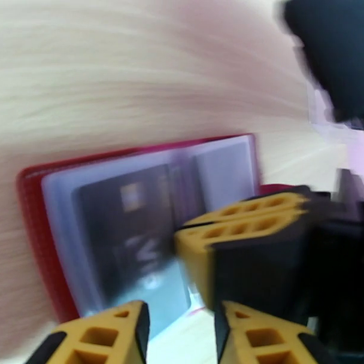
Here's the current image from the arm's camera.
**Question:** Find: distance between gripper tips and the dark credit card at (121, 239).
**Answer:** From the end effector fingertips to the dark credit card at (121, 239) it is 1.5 inches.

